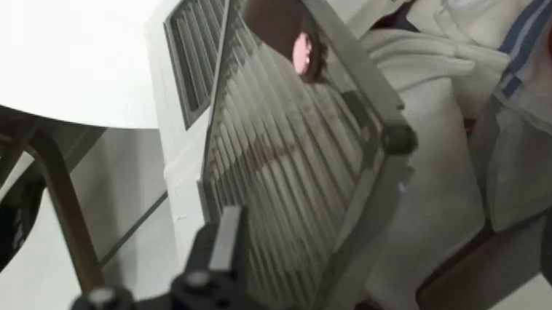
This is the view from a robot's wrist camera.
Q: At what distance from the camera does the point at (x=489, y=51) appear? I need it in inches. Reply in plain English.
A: 14.1 in, roughly.
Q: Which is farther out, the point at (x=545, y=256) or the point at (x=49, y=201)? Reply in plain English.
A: The point at (x=49, y=201), by depth.
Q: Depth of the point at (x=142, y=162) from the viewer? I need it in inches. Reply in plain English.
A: Close to 46.8 in.
